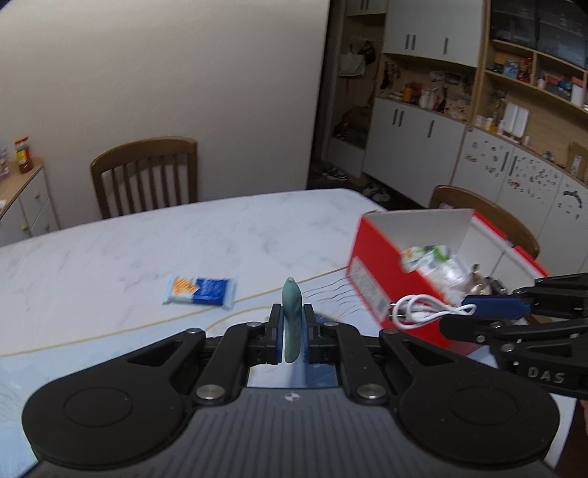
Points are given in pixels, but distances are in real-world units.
Input: Compute the norm of the vector from the spot at (362, 382) to the spot at (388, 59). No need to be exact.
Output: 2.9 m.
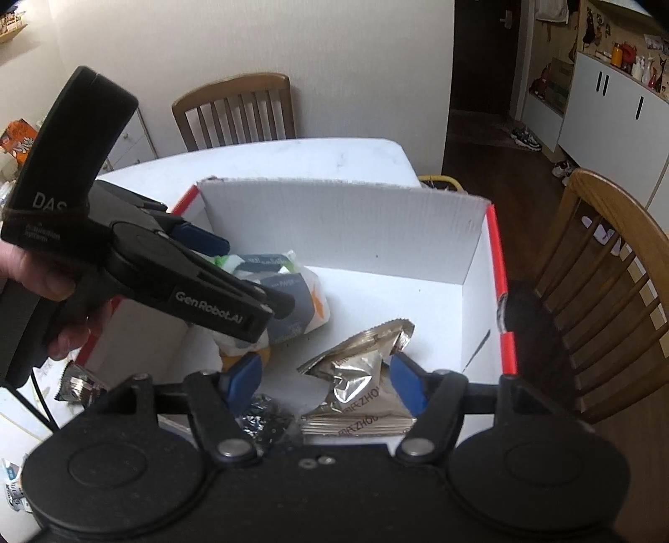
Input: Compute the norm of the vector from the spot at (488, 406) to the spot at (519, 255). No need to be exact.
Output: 1.5 m.
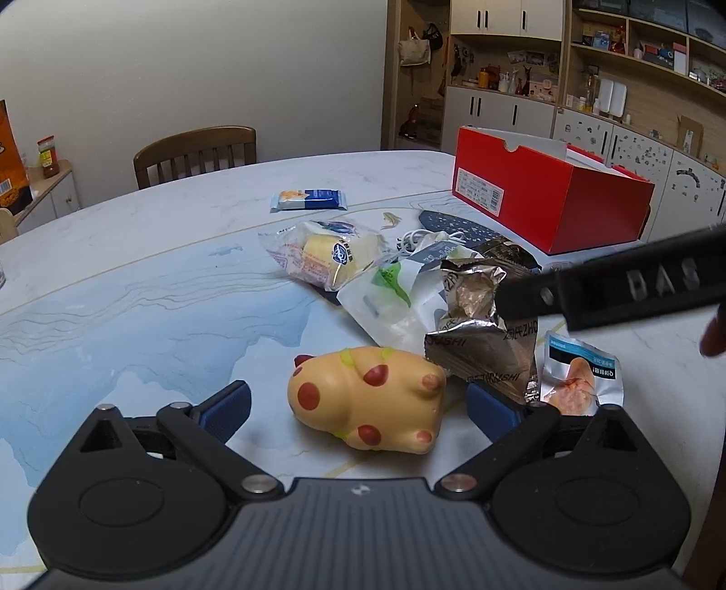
Input: Compute the norm of the vector from the spot at (401, 71) to the spot at (358, 97). No need to be exact.
Output: 2.0 m.
